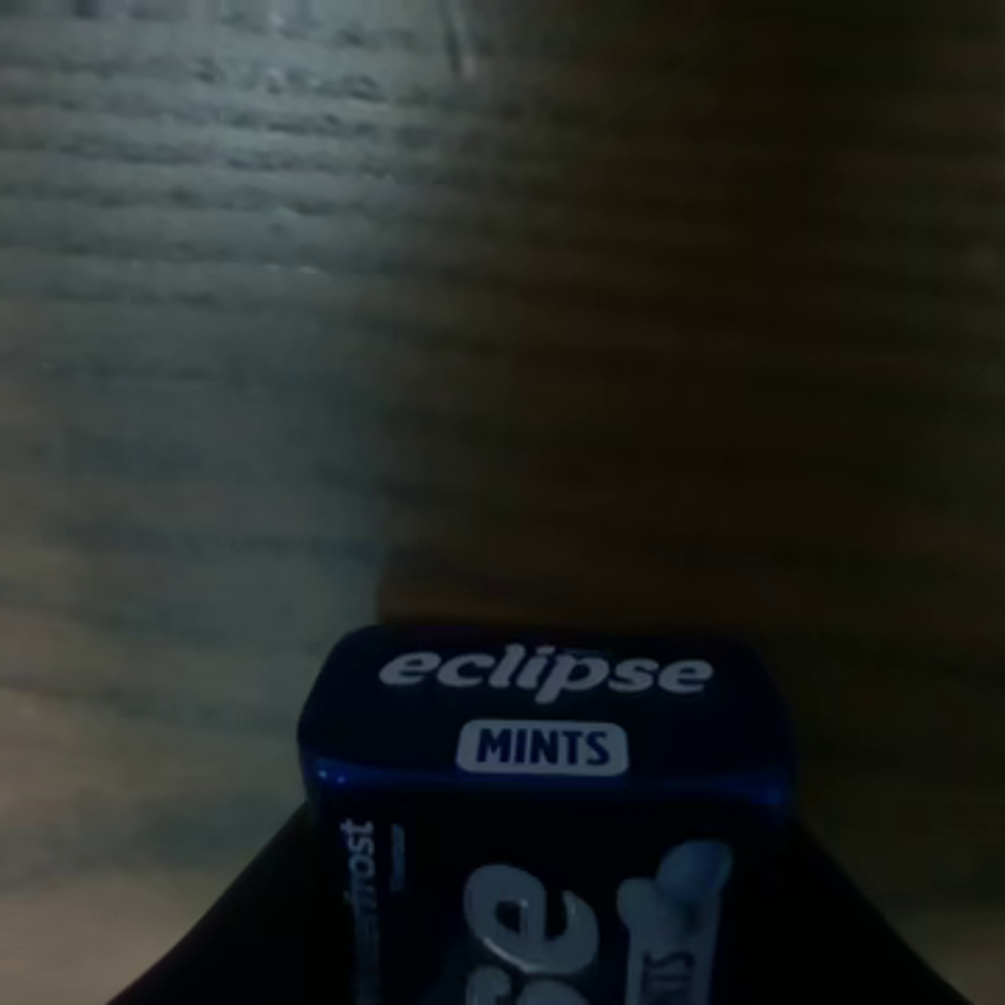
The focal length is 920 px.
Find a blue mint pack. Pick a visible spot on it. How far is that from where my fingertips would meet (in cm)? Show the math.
Where the fingertips would meet: at (570, 792), depth ≈ 9.9 cm
Blue mint pack: at (551, 769), depth ≈ 6.8 cm
Ahead = object depth − fingertip depth = 6.8 − 9.9 = -3.1 cm
Right of the fingertips ≈ -0.2 cm
Down from the fingertips ≈ -1.1 cm
Straight-line distance = √(ahead² + right² + down²) = √((-3.1)² + (-0.2)² + (-1.1)²) = 3.3 cm
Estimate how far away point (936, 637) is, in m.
0.086
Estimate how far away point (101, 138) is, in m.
0.072
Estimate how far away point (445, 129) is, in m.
0.070
